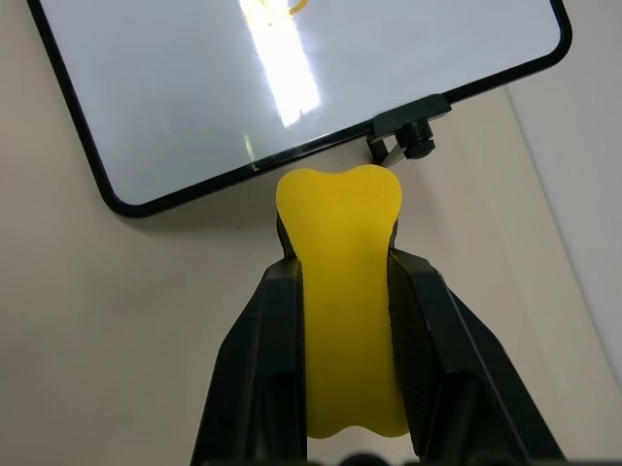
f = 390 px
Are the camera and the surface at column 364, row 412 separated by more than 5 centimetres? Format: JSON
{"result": true}
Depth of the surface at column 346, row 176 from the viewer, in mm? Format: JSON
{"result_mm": 102}
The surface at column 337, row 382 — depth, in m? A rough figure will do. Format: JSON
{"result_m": 0.08}
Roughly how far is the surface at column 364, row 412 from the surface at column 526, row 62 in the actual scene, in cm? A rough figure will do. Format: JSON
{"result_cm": 16}
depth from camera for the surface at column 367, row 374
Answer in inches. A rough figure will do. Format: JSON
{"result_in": 3}
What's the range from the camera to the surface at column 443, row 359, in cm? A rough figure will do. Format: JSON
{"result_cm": 6}
